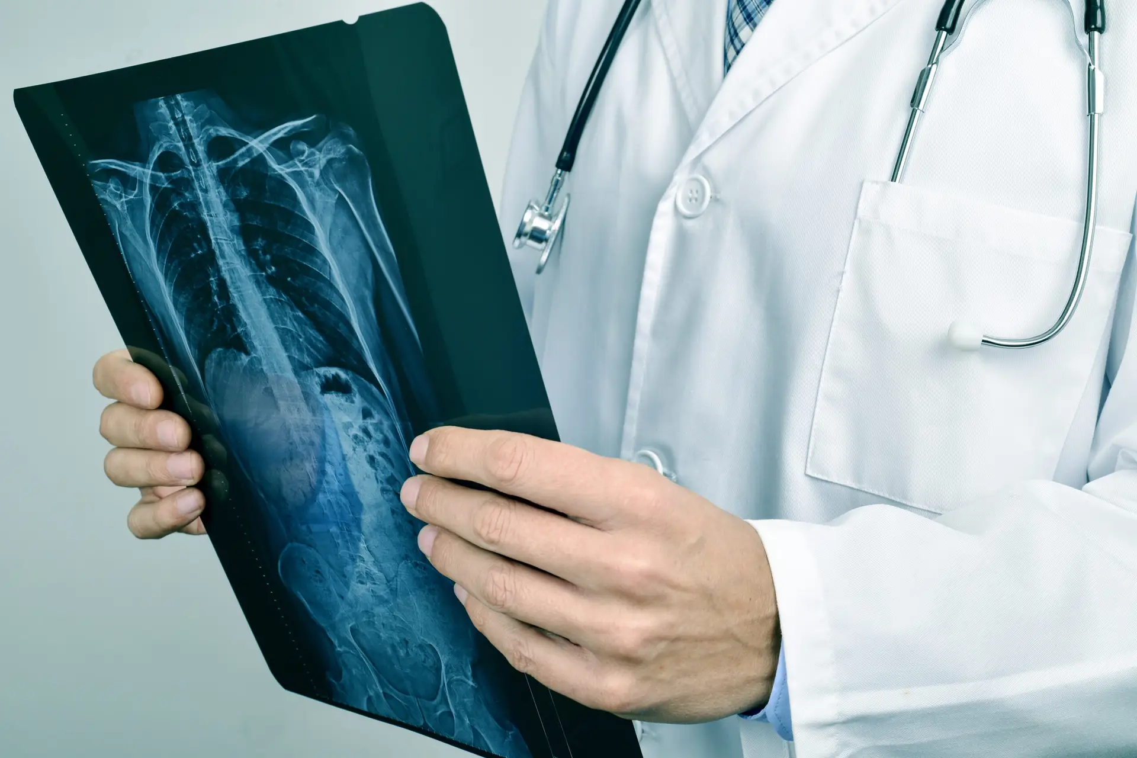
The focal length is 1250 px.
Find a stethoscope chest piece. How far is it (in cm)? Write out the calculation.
Position in the image: (541, 228)
Endpoints: (537, 272), (565, 195)
Span in the image = √((565 − 537)² + (272 − 195)²) = 82 px
True span ≈ 4.3 cm
Depth = focal length × true span ÷ span in the image = 1250 × 4.3 ÷ 82 = 65.5 cm
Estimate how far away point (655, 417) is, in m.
0.650
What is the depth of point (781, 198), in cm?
59.3
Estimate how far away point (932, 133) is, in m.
0.559
